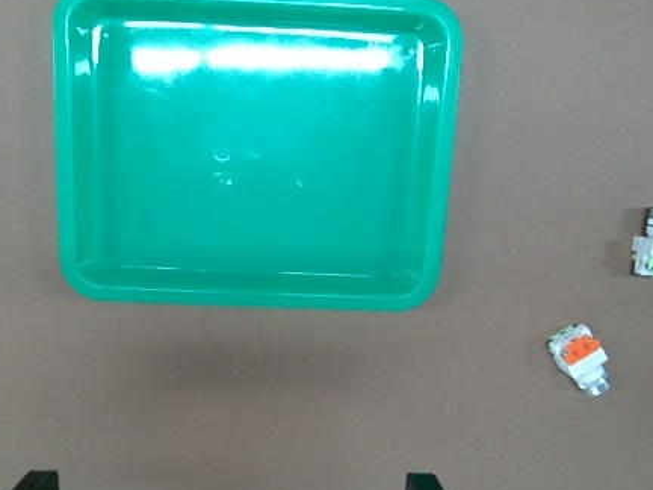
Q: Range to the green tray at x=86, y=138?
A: That's 0.48 m.
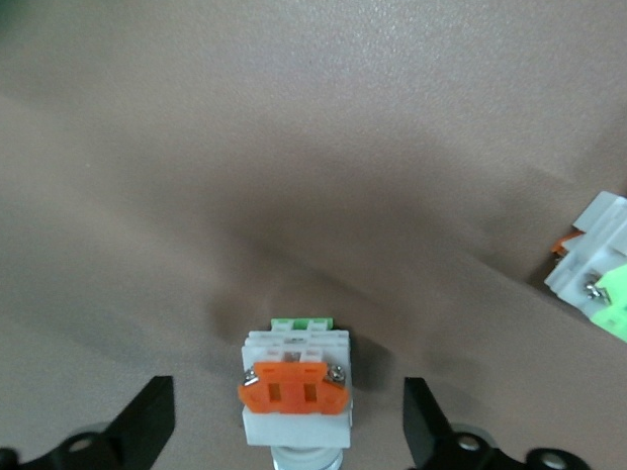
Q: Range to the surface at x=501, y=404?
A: That's 0.15 m.
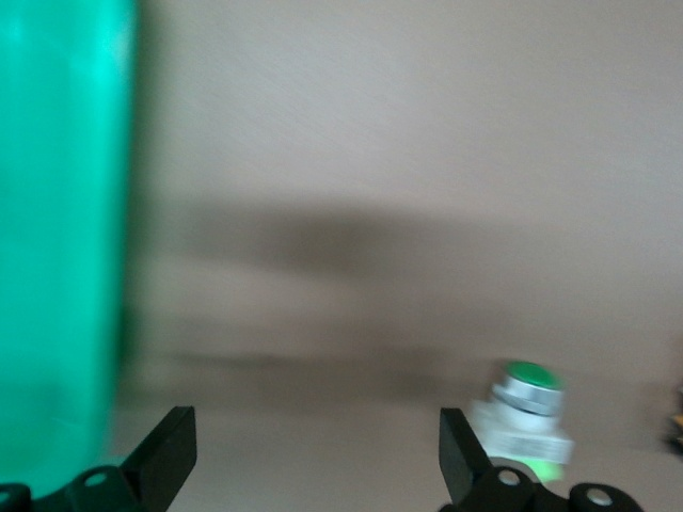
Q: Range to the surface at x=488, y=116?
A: That's 0.20 m.
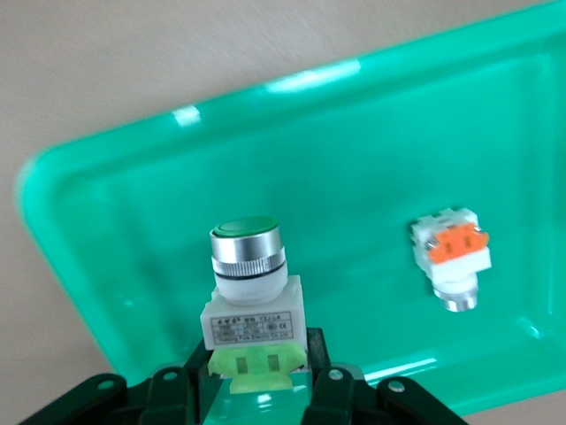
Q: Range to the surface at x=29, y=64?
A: That's 0.18 m.
